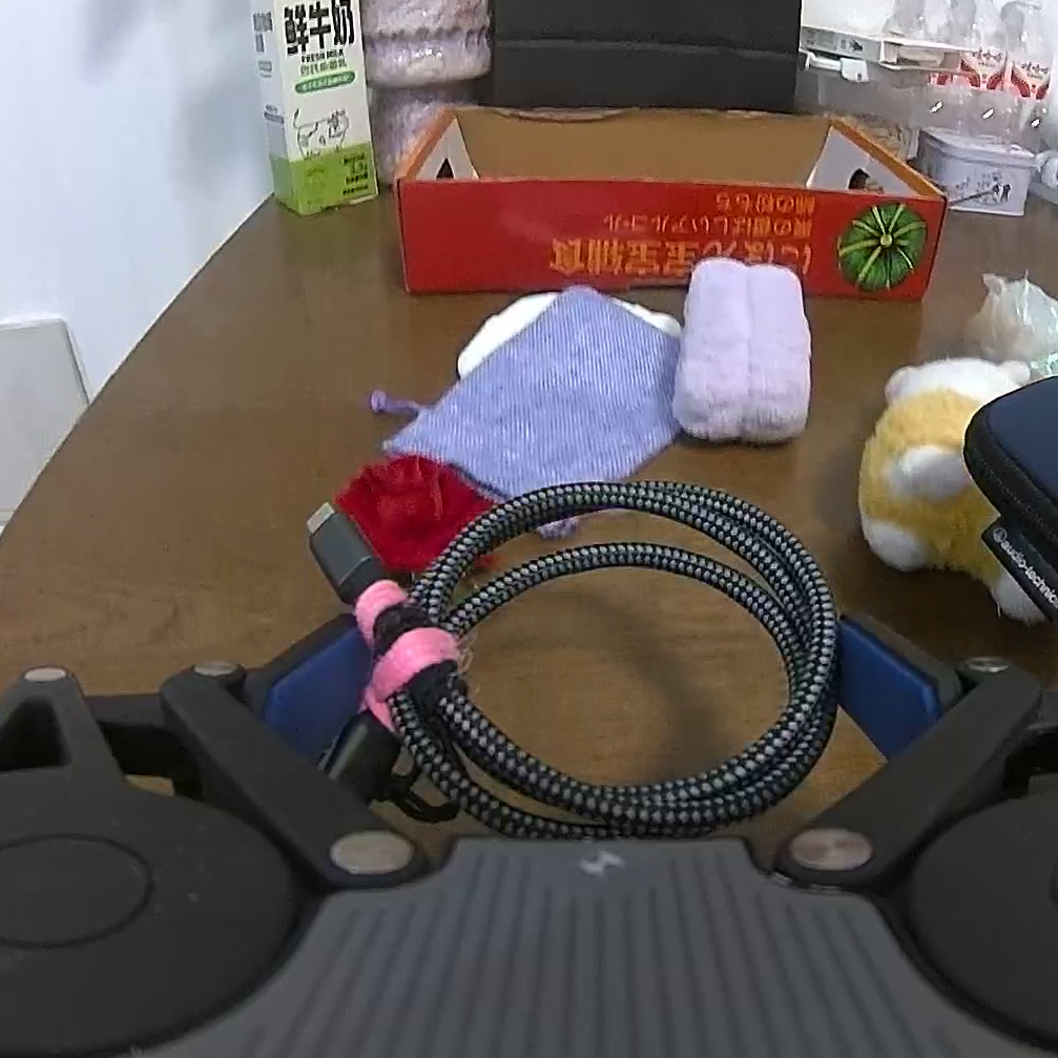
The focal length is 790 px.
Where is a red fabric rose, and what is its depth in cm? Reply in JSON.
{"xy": [399, 504], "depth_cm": 24.4}
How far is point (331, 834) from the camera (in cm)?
6.1
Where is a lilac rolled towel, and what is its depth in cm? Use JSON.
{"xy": [746, 352], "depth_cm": 31.2}
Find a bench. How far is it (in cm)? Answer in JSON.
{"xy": [189, 489], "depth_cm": 29.9}
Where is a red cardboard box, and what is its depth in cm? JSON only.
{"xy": [672, 215], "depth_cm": 43.0}
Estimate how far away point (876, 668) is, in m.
0.123
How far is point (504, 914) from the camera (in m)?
0.052
